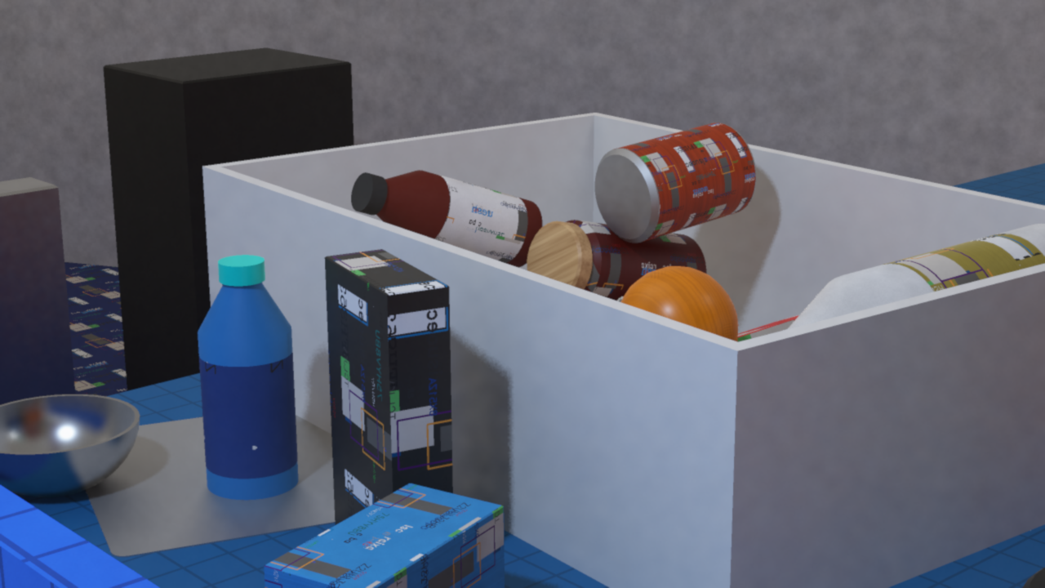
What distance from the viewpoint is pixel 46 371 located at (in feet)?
8.636

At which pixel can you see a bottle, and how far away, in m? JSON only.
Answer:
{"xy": [247, 387], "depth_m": 1.074}

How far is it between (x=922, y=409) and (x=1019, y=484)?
120mm

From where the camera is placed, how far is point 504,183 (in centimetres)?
147.9

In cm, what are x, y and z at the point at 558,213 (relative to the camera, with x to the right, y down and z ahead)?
(3.3, -7.4, 152.5)

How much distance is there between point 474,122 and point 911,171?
116.7 cm

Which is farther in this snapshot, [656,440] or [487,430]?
[487,430]

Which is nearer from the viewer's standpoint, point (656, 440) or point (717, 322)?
point (656, 440)

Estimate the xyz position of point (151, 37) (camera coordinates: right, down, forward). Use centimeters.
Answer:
(-106.4, -73.7, 477.0)

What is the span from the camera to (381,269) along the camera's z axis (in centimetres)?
97.3

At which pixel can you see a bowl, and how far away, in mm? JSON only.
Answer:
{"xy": [60, 433], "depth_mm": 1163}

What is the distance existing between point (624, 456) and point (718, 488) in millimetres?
77

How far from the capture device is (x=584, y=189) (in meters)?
1.538

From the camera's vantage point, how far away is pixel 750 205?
4.529ft

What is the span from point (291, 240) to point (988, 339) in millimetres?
505

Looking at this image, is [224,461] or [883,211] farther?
[883,211]

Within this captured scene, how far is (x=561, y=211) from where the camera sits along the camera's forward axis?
1526mm

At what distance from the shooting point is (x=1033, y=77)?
3985mm

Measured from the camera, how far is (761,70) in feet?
13.786
